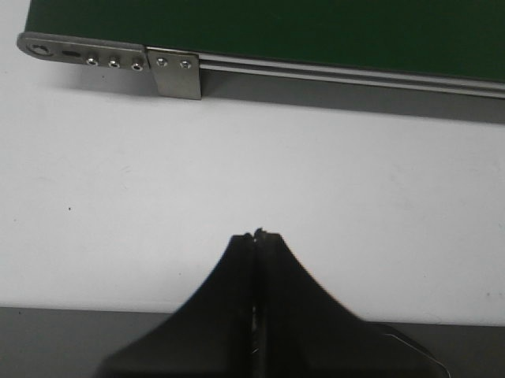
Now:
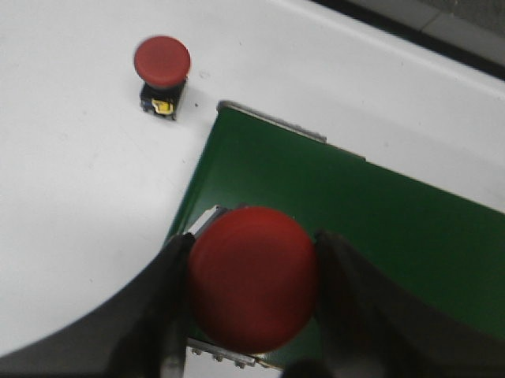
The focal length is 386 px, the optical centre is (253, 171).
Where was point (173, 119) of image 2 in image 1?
out of view
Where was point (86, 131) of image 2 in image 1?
out of view
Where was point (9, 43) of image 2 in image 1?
out of view
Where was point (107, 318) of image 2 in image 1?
on the gripper
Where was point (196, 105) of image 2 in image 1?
out of view
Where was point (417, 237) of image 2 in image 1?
out of view
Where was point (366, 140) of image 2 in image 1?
out of view
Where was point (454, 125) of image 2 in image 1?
out of view
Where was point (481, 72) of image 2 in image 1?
out of view
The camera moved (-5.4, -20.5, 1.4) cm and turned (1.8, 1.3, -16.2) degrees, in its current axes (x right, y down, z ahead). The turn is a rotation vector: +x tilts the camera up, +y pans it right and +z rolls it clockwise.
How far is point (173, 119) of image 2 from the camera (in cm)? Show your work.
Same point in image 1: out of view, so can't triangulate
Depth: about 32.7 cm
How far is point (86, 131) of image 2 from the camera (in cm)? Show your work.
Same point in image 1: out of view, so can't triangulate
Depth: about 31.7 cm
